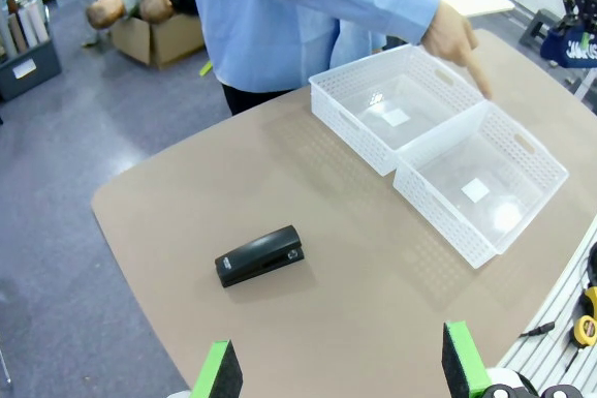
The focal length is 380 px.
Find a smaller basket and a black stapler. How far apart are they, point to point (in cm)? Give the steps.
Smaller basket: pixel (346, 119), depth ≈ 59.4 cm
Black stapler: pixel (260, 257), depth ≈ 47.5 cm
Offset in the image plane ≈ 25.0 cm
Depth offset = 59.4 - 47.5 = 11.9 cm
Total distance = sqrt(offset in the image plane^2 + depth offset^2) = sqrt(25.0^2 + 11.9^2) = 27.7 cm
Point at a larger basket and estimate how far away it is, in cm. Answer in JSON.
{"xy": [445, 214], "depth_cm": 52.9}
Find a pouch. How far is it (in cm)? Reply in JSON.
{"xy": [580, 48], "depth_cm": 55.6}
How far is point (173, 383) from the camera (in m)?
1.233
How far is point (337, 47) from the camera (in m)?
0.718
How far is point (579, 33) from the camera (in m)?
0.529
